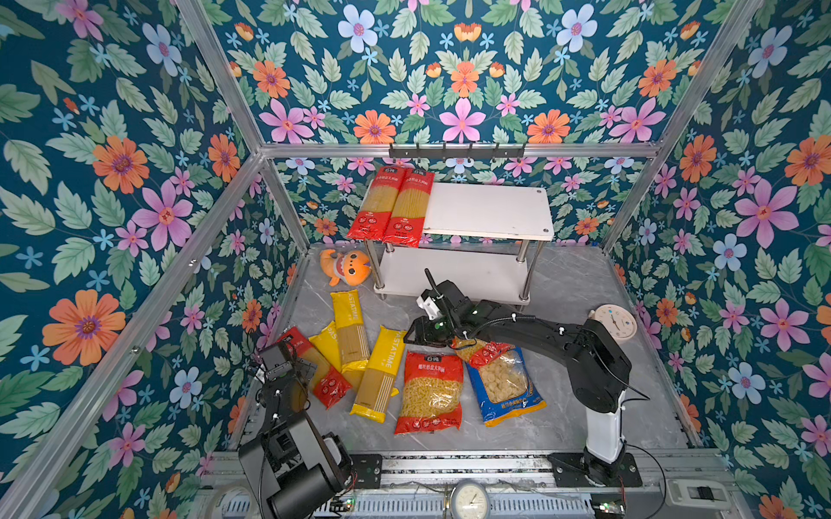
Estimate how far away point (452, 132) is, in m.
0.92
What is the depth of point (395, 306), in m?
1.07
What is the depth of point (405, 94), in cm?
83.7
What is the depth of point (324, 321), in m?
1.03
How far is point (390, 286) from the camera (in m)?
1.06
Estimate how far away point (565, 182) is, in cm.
105.8
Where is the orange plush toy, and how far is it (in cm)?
(353, 267), 105.2 cm
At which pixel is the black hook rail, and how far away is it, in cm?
(417, 152), 93.9 cm
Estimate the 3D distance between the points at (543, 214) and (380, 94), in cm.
53.1
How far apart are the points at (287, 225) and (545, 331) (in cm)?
100.2
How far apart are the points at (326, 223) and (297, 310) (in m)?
0.34
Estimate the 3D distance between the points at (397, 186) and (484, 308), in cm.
42.9
